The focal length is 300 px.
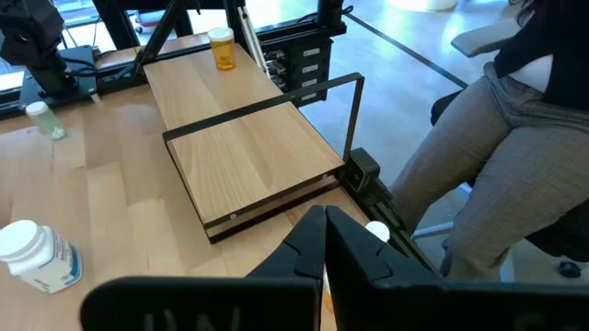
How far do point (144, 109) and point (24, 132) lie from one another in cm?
20.0

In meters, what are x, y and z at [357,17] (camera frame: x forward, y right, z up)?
(2.968, 0.604, 1.512)

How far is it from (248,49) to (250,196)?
1.325 ft

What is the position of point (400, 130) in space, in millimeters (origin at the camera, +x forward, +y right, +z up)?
(1793, 624, 232)

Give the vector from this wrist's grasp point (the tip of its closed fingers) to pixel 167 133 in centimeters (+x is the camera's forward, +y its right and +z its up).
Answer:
(13.6, -11.8, 4.8)

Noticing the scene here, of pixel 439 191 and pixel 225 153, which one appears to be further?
pixel 439 191

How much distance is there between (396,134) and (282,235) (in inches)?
60.19

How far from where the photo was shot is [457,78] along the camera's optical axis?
2188 millimetres

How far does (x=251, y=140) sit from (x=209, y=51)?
299 mm

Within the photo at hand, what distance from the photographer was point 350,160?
1.319ft

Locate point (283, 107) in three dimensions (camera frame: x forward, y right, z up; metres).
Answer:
(0.490, -0.022, 0.101)

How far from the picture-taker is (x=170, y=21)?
55.6 cm

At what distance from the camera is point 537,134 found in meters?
0.492

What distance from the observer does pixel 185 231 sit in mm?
388

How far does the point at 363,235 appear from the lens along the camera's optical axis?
7.9 cm

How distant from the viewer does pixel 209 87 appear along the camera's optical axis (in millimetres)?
527

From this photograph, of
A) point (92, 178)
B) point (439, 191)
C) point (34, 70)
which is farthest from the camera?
point (439, 191)

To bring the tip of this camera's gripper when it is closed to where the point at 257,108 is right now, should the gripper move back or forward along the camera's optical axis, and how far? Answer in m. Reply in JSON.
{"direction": "forward", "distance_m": 0.161}

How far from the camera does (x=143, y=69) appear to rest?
59.7 centimetres

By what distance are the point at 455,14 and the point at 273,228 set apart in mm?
3546

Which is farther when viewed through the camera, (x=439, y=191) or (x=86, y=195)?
(x=439, y=191)

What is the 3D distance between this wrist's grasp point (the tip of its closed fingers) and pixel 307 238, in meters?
0.034

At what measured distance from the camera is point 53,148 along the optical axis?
0.490 metres

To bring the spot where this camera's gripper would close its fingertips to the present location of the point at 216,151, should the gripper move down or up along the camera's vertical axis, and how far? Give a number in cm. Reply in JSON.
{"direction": "up", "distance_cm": 4.4}

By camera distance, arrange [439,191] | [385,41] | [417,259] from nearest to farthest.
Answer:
[417,259]
[439,191]
[385,41]

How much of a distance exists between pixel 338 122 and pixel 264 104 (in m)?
1.591
